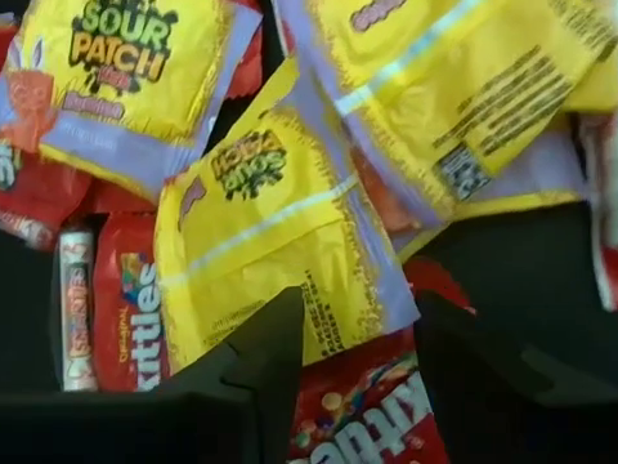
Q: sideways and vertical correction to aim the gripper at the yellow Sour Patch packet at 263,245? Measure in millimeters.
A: left: 28 millimetres, up: 11 millimetres
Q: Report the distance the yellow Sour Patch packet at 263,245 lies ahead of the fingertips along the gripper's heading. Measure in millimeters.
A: 13 millimetres
